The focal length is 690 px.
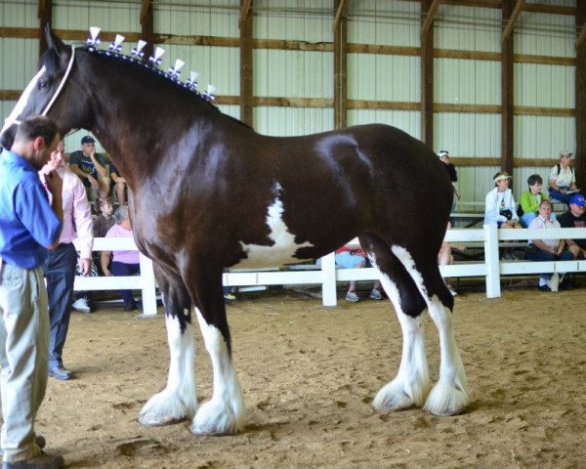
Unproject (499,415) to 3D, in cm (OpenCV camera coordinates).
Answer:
(115, 101, 384)

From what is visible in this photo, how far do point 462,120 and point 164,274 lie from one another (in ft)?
35.7

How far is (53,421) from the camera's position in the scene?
3.85 metres

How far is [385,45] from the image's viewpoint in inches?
523

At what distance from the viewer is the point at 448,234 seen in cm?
902

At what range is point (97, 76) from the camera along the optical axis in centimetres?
367

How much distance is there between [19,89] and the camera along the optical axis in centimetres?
1130

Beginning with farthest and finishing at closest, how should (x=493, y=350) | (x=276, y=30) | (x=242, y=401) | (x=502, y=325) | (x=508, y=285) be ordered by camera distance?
(x=276, y=30) → (x=508, y=285) → (x=502, y=325) → (x=493, y=350) → (x=242, y=401)

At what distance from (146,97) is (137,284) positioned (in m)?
4.55

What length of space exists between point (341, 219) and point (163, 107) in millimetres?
1151

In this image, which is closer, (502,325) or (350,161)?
(350,161)

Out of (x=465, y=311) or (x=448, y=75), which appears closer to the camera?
(x=465, y=311)

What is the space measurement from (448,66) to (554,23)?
268cm

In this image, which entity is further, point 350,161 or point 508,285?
point 508,285

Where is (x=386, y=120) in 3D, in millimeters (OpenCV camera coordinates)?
(1794, -2189, 13266)

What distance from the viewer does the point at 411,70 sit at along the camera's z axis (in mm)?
13438

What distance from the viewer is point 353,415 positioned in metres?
3.92

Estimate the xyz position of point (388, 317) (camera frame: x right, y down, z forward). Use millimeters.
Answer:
(1045, 906, 7570)

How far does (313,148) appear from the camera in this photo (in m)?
3.90

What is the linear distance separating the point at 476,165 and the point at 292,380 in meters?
10.1

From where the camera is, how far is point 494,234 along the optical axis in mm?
9219

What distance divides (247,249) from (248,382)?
134cm

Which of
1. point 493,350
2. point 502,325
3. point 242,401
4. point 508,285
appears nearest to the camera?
point 242,401
